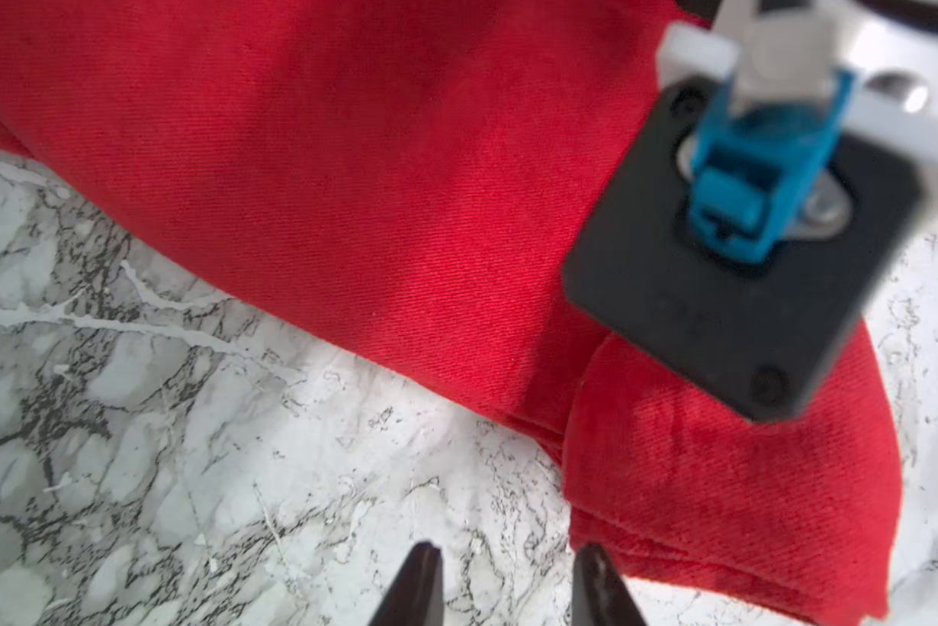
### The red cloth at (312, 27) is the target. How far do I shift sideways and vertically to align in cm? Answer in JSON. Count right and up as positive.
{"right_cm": -6.3, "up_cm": 8.0}

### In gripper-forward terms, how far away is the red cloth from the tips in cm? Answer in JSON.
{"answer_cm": 12.6}

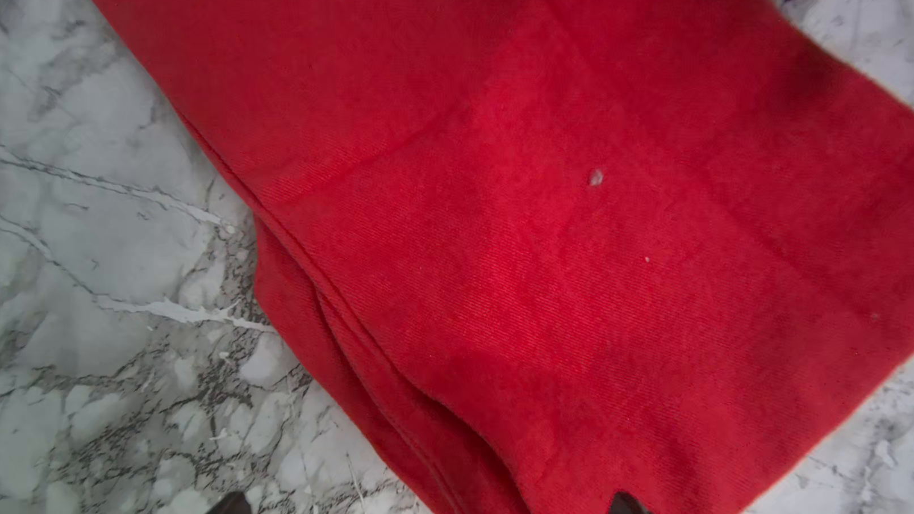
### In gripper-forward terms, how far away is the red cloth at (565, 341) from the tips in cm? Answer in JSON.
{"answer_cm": 7.8}

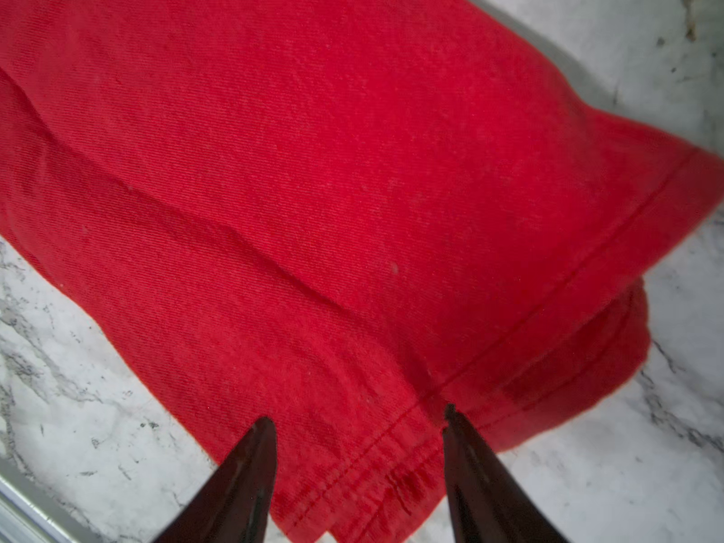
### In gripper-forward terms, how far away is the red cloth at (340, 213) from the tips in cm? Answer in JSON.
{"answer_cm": 7.2}

